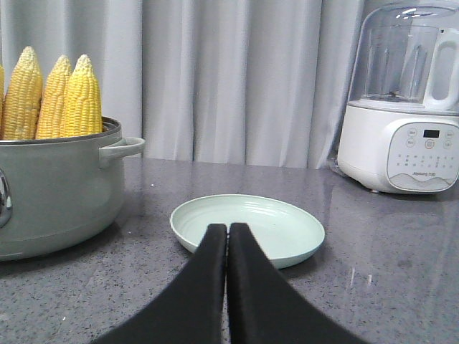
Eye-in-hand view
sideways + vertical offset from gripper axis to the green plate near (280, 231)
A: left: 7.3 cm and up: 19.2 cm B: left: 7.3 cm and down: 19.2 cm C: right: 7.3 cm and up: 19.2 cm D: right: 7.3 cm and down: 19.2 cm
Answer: D
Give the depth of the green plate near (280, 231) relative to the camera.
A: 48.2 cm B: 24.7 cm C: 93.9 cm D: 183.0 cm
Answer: A
